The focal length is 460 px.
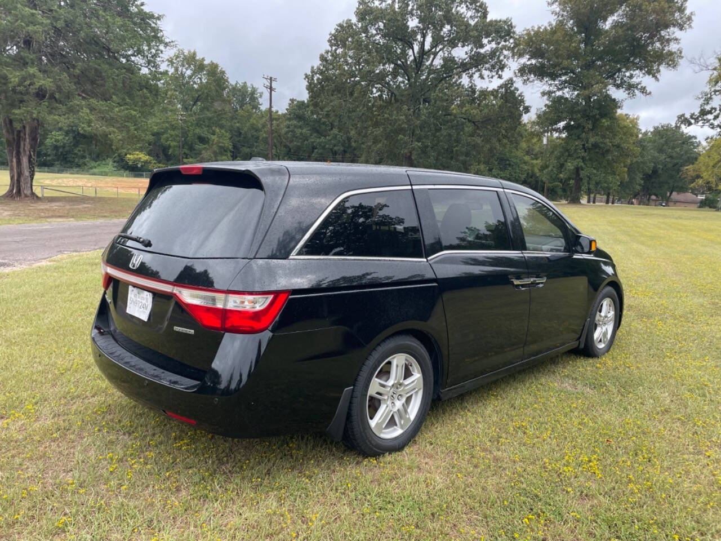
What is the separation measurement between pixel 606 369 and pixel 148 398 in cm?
377

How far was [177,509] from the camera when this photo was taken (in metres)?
2.24

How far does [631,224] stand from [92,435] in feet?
90.5

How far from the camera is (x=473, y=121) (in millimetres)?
39812

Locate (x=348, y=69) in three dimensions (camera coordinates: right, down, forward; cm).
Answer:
(-102, -1693, 3844)

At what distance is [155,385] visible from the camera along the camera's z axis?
2.36 metres

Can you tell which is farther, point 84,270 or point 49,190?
point 49,190

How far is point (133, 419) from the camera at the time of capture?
3078mm

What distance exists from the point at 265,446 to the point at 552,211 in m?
3.02

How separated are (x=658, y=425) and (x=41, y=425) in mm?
4105

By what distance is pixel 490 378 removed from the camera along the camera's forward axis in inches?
132

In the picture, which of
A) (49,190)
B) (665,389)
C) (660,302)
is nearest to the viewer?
(665,389)

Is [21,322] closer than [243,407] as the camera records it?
No

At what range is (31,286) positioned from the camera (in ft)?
21.4

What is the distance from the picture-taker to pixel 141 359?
2.55 m

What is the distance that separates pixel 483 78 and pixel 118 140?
2939cm

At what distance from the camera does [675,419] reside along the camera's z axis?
322 cm

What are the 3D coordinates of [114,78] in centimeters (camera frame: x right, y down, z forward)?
(-1426, -1110, 2638)

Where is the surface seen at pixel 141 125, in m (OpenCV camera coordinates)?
(-13.26, -8.76, 27.62)

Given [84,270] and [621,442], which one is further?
[84,270]

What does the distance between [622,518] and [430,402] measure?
1154mm

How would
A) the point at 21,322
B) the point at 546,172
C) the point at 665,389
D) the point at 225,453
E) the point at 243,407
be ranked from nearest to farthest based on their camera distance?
the point at 243,407
the point at 225,453
the point at 665,389
the point at 21,322
the point at 546,172

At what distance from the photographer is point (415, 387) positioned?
2.85 metres
